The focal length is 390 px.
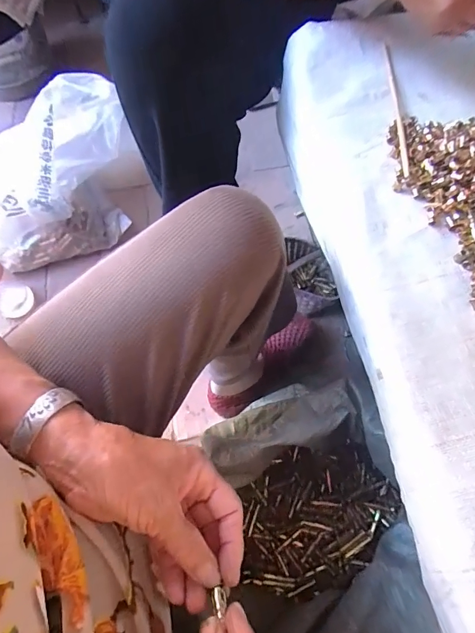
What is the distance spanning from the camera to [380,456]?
1.442 ft

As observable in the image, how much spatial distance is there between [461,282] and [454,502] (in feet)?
0.594

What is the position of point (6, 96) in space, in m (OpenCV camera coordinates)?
(-0.611, -0.582, 1.037)

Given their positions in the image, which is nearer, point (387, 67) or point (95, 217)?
point (387, 67)

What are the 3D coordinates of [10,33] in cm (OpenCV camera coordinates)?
(-50.7, -63.2, 87.7)

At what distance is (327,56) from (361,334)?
1.099ft

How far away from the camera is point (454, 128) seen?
15.56 inches

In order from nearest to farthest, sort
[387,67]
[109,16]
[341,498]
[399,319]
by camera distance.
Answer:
1. [399,319]
2. [387,67]
3. [341,498]
4. [109,16]

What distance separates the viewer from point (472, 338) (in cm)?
32.6

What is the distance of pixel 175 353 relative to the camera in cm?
35.3

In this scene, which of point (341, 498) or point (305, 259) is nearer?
point (341, 498)

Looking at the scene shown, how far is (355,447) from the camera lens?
1.875 ft

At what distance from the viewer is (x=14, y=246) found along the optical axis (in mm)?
804

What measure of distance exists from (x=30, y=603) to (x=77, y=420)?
0.110 meters

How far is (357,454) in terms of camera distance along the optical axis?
56.9cm

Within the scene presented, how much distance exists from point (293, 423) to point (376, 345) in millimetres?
142

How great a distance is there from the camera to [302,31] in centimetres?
47.6

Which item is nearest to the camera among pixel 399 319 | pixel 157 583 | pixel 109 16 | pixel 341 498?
pixel 157 583

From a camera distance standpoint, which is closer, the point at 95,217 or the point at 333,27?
the point at 333,27

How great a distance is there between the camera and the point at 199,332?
13.82 inches

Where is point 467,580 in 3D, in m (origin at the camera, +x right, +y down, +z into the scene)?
(0.152, 0.174, 0.259)

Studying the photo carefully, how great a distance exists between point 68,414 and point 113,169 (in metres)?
0.750

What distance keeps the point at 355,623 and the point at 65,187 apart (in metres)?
0.857
